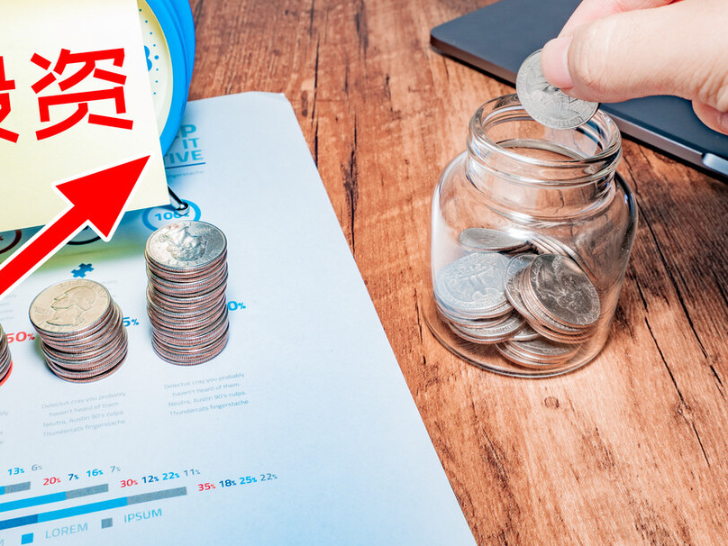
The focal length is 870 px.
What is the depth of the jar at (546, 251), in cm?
26.5
